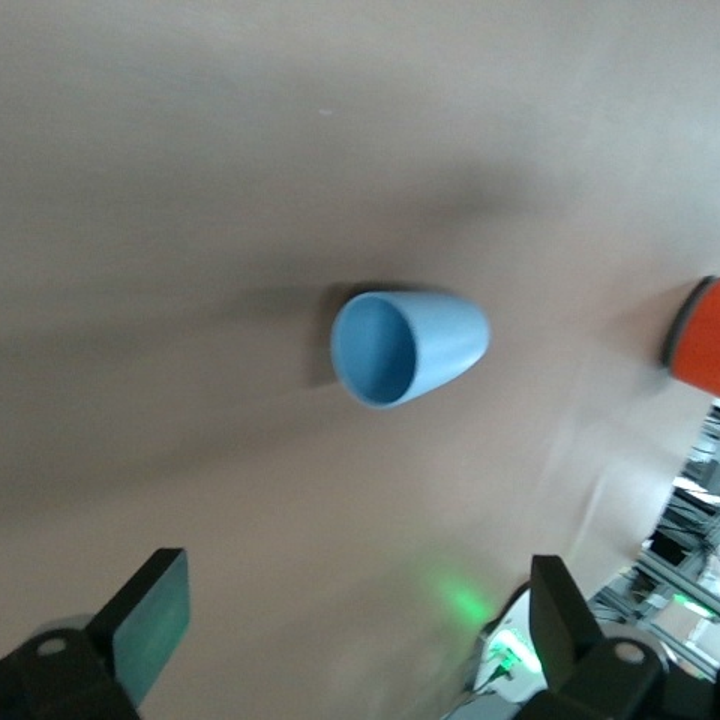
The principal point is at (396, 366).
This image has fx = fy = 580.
What is the position of the small light-blue tapered plastic cup in cm, measured from the camera along the axes x right, y down, z forward?
=> (-1.2, -1.1, 42.2)
